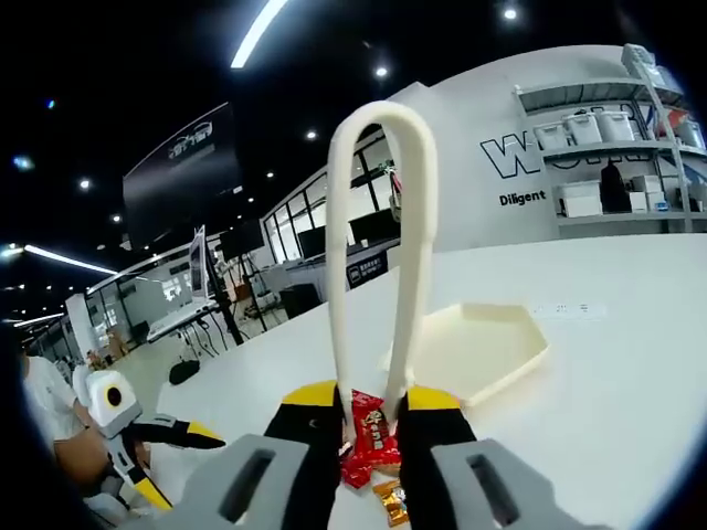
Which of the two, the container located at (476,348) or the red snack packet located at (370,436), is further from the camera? the container
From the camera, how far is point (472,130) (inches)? 78 inches
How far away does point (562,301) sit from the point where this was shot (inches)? 12 inches
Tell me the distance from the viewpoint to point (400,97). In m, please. 2.24 meters
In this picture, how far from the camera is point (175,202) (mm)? 551 millimeters
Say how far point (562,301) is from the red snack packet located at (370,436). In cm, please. 37 centimeters
